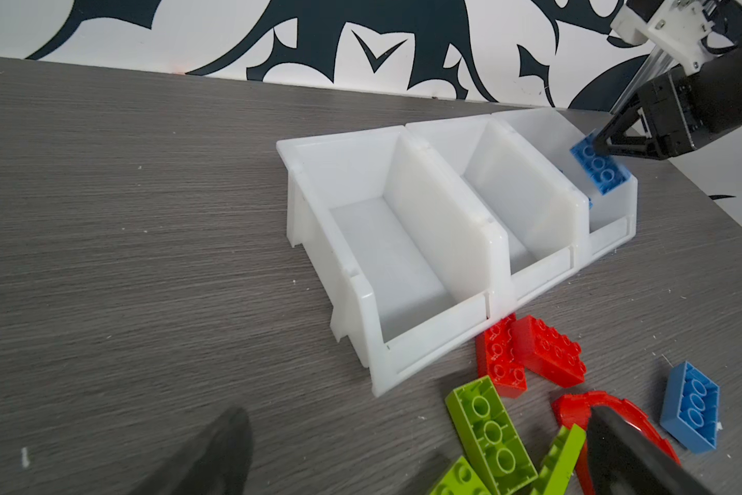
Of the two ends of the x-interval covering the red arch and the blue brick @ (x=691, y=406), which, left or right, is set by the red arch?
left

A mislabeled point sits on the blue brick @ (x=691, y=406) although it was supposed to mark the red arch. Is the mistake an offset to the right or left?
right

